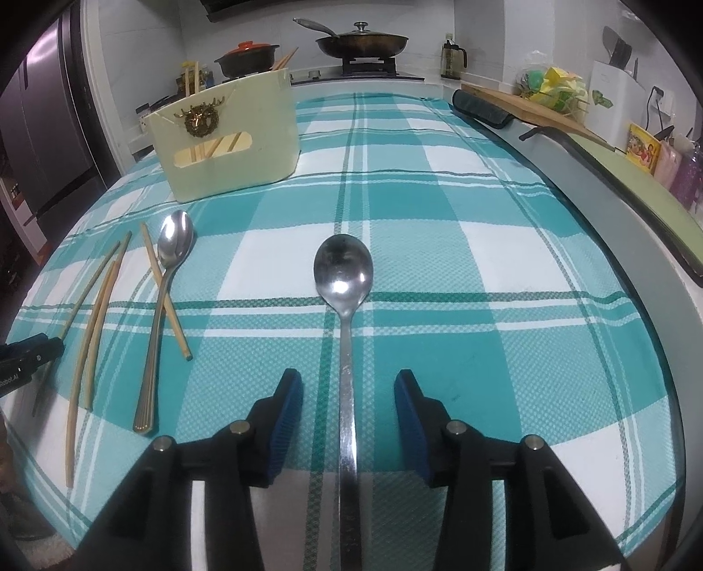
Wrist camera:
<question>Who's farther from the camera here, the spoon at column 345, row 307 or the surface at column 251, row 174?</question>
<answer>surface at column 251, row 174</answer>
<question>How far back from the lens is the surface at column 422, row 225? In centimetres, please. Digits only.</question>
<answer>19.6</answer>
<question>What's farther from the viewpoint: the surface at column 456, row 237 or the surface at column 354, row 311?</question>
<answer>surface at column 456, row 237</answer>
